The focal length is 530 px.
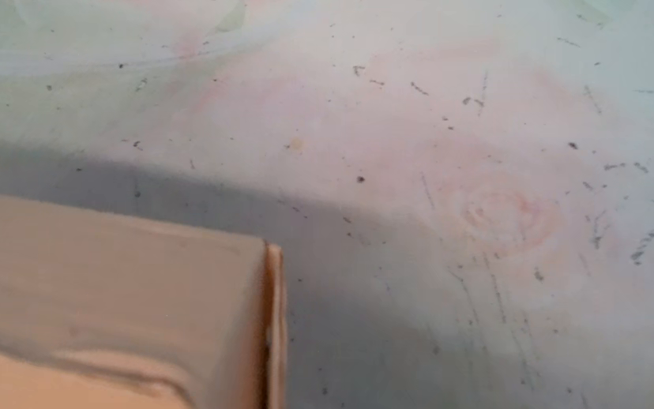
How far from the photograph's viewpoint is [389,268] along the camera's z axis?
0.716 ft

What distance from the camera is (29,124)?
0.240 m

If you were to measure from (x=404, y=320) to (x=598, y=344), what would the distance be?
0.067 meters

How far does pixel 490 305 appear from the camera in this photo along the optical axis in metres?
0.214

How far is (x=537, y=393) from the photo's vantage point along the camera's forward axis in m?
0.199

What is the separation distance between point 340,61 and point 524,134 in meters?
0.093

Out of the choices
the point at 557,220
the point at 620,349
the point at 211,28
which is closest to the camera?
the point at 620,349

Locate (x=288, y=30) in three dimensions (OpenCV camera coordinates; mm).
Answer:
(-22, -90, 288)

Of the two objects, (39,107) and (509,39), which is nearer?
(39,107)

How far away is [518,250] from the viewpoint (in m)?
0.228

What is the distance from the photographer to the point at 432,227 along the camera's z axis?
0.753ft

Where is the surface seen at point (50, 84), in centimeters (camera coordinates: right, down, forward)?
(-14.4, -5.8, 25.5)

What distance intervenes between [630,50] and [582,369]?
17.1 cm

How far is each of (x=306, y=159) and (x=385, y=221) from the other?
44mm

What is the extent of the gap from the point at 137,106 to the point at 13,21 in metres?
0.105

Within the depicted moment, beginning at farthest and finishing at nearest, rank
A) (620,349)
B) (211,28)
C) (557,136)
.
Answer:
(211,28)
(557,136)
(620,349)

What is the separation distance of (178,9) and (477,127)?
0.564ft

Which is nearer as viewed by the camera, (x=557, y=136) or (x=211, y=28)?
(x=557, y=136)

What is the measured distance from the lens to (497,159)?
0.251 m

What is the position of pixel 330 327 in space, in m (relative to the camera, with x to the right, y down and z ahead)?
(0.000, 0.041, 0.203)

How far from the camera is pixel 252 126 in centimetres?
25.0

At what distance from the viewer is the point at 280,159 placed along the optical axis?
24.1 cm
